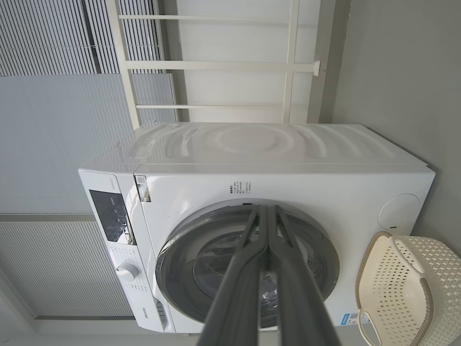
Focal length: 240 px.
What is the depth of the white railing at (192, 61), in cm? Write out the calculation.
Actual size ≈ 79.3 cm
Edges: (118, 64), (294, 58)
Apparent size = sqrt((294 - 118)^2 + (64 - 58)^2) = 176 px
Depth = focal length * actual size / apparent size = 240 * 79.3 / 176 = 108.1 cm
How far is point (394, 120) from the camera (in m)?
0.702
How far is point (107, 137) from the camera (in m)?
1.361
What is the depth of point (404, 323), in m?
0.570
